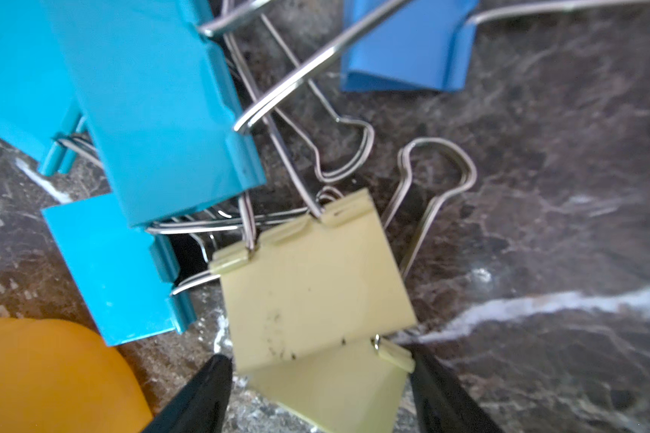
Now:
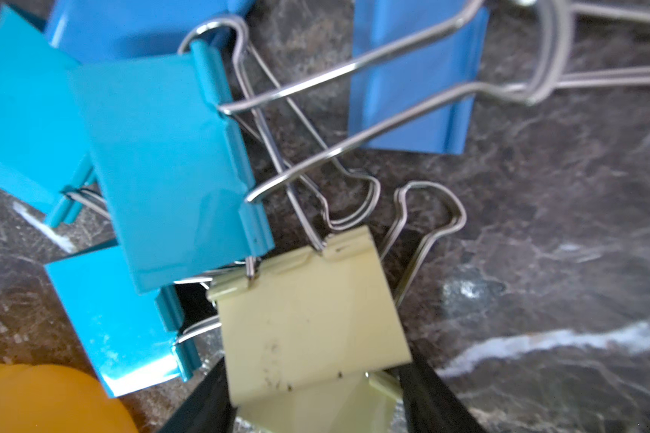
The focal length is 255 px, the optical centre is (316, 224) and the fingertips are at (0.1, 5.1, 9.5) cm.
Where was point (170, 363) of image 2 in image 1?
[166, 317]
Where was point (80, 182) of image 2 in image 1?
[71, 128]
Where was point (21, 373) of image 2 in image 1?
[32, 323]
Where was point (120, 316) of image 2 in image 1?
[119, 265]
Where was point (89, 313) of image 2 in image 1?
[88, 263]
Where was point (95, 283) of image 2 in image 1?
[96, 231]
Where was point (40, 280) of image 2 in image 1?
[45, 237]
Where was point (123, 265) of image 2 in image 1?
[117, 209]
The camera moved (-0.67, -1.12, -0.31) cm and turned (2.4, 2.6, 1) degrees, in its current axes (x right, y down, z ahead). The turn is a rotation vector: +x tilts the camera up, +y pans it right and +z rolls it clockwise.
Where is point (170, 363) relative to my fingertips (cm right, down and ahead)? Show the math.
Same point in image 1: (166, 317)
Lens distortion: small, but non-square pixels can throw off triangulation
Estimated depth ≈ 9.3 cm
Right of the camera ≈ -5.3 cm
Down from the camera ≈ 4.7 cm
From the fingertips = (right, down, depth) - fingertips = (-5.3, 4.7, 9.3) - (0.1, 5.1, 9.5) = (-5.4, -0.4, -0.2) cm
If I closed now, would that point be between the fingertips? no
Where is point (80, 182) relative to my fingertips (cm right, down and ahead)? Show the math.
Same point in image 1: (71, 128)
Lens distortion: small, but non-square pixels can throw off triangulation
Estimated depth ≈ 8.5 cm
Right of the camera = (x - centre x) * depth / focal length = (80 - 316) * 8.5 / 255 = -7.9 cm
Down from the camera = (y - centre y) * depth / focal length = (182 - 224) * 8.5 / 255 = -1.4 cm
From the fingertips = (right, down, depth) - fingertips = (-7.9, -1.4, 8.5) - (0.1, 5.1, 9.5) = (-8.0, -6.5, -1.0) cm
If I closed now, would that point be between the fingertips? no
